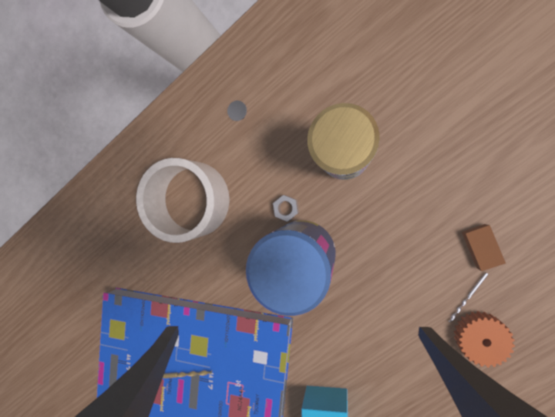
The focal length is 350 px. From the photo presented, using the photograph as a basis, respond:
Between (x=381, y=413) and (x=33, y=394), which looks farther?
(x=33, y=394)

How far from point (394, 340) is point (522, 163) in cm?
22.8

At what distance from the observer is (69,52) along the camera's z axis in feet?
4.034

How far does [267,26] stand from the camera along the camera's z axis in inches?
15.66

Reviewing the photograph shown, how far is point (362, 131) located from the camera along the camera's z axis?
253 mm

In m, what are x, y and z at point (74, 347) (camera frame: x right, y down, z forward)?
(-0.275, 0.187, 0.472)

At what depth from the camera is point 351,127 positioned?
25.5 cm

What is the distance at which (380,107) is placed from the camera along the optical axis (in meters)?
0.377

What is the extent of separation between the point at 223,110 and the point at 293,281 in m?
0.227

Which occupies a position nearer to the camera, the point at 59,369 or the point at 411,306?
the point at 411,306

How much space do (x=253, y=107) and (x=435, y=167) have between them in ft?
0.696

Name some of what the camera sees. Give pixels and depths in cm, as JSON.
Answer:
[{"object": "block", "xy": [483, 247], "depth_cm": 35.1}, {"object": "coin", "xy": [237, 110], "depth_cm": 40.8}, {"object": "gear", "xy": [484, 339], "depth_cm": 36.3}, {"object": "can", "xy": [291, 268], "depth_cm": 29.3}, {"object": "nut", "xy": [278, 211], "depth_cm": 39.2}]

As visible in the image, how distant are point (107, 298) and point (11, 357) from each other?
0.677 feet

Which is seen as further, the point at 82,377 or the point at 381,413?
the point at 82,377

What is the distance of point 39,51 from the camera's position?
1.254 meters

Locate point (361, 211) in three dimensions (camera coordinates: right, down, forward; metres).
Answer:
(0.093, 0.004, 0.387)

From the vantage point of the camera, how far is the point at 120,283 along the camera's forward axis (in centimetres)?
45.3

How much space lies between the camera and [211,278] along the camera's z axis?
42.7 cm
